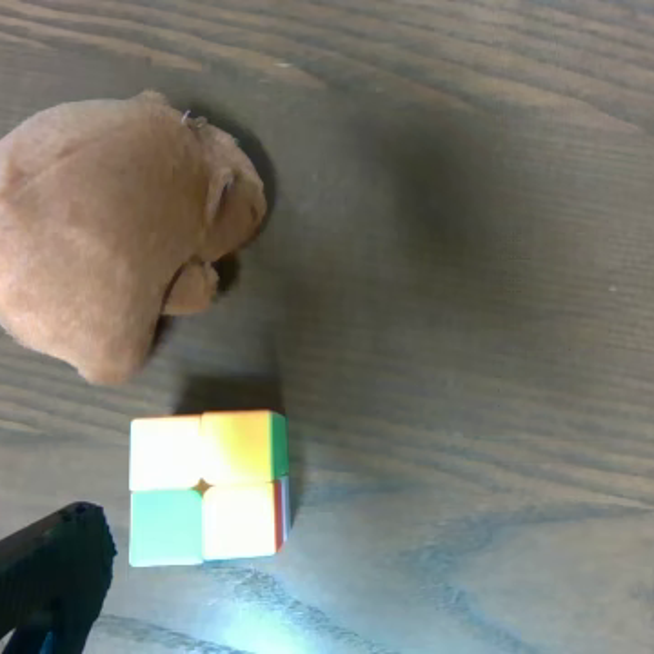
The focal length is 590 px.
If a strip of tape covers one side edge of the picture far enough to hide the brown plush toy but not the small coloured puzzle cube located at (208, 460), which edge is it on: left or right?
left
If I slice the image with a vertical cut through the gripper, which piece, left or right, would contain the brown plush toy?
left
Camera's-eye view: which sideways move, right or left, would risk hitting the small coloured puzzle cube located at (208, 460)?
left
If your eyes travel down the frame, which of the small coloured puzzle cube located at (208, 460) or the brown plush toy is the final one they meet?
the small coloured puzzle cube
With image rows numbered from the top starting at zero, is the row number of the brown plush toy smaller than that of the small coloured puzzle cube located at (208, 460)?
yes
